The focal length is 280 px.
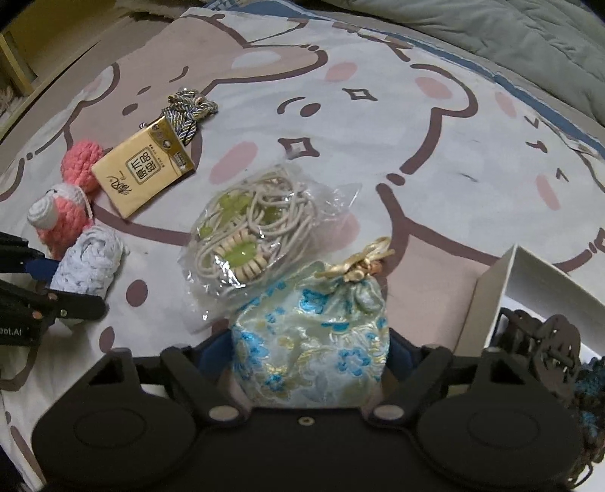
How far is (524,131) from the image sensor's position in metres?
0.229

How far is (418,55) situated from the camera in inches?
10.68

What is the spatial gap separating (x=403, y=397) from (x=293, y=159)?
0.628ft

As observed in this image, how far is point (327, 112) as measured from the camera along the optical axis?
9.11 inches

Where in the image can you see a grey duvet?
[511,26]

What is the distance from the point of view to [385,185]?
19.9 centimetres

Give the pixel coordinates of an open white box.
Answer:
(487,299)

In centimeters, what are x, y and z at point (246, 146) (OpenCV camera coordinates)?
(-5.2, -9.8, 22.0)

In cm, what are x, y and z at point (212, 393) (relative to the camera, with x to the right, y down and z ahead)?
(-2.4, 3.3, 6.2)

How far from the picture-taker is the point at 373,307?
0.118 metres

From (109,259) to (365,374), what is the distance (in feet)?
0.590

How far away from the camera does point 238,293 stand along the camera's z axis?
0.431ft

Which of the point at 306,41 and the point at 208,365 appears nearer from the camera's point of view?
the point at 208,365

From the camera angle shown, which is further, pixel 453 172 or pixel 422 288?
pixel 453 172

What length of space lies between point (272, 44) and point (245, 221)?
32.2 cm

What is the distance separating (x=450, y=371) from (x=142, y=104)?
39.7 cm

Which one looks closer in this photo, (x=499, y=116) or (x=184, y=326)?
(x=184, y=326)

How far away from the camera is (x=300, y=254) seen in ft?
0.437

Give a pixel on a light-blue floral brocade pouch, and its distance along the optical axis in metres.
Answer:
(314, 341), 0.113 metres

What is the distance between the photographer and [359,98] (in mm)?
240
